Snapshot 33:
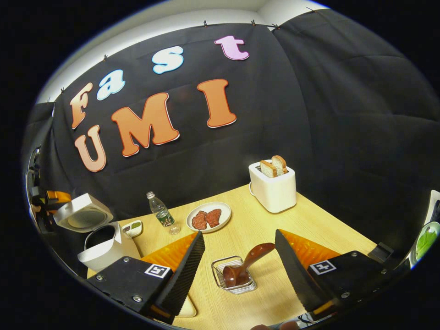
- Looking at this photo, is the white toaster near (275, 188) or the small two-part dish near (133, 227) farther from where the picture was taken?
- the small two-part dish
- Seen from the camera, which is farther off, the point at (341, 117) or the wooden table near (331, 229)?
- the point at (341, 117)
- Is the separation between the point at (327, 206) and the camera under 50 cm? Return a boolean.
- false
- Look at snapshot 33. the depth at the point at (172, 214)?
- 70.3 cm
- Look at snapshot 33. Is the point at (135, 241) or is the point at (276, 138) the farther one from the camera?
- the point at (276, 138)
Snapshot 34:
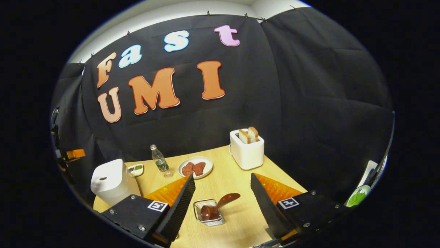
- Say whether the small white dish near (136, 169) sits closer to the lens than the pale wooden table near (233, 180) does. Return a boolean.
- false
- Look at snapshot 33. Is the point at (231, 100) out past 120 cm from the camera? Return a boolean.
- false
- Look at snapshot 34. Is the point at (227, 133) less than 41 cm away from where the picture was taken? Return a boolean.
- false
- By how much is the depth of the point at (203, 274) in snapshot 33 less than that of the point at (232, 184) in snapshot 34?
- 13.8 cm
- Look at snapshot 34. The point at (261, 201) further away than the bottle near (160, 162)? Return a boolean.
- false
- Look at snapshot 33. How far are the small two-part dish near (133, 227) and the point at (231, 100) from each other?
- 93.1 cm
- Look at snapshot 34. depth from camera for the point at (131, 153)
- 72.5 cm
